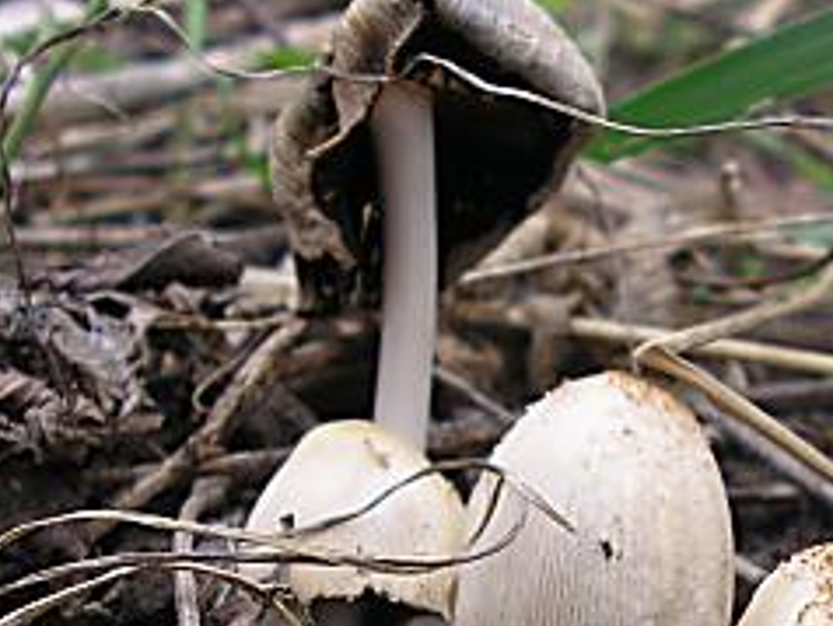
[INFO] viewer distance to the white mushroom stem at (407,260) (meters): 0.186
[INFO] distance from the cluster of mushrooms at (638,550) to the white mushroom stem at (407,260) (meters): 0.042
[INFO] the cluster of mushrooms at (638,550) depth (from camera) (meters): 0.158
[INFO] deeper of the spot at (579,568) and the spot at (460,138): spot at (460,138)
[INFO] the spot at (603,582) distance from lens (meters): 0.158
